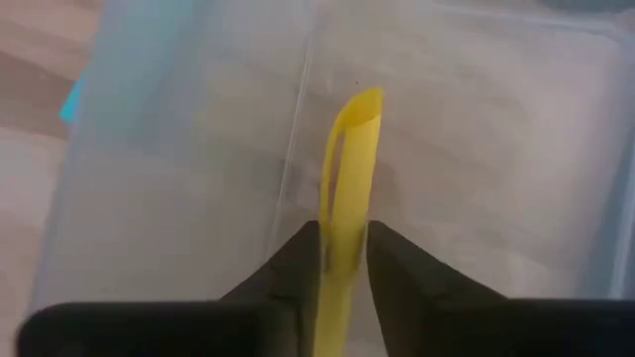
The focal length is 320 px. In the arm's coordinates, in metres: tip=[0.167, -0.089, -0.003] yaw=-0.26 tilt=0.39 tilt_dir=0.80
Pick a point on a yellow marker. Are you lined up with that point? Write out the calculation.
Yellow marker: pixel (345, 188)
Going straight down, the gripper lands at: (340, 231)
Offset right in the picture ≈ 0.002 m
Offset up in the picture ≈ 0.015 m
Picture right, in the arm's axes = (cos(yaw), sin(yaw)) = (cos(-0.26), sin(-0.26)) = (0.966, -0.257)
Picture up, in the arm's axes = (-sin(yaw), cos(yaw)) = (0.257, 0.966)
Move = offset right * picture right + offset up * picture up = 0.002 * (0.966, -0.257) + 0.015 * (0.257, 0.966) = (0.006, 0.014) m
Target = tip + move = (0.167, -0.089) + (0.006, 0.014) = (0.173, -0.075) m
Length of the move = sqrt(0.006^2 + 0.014^2) = 0.015 m
Lined up (within 0.02 m)? 0.015 < 0.02, so yes
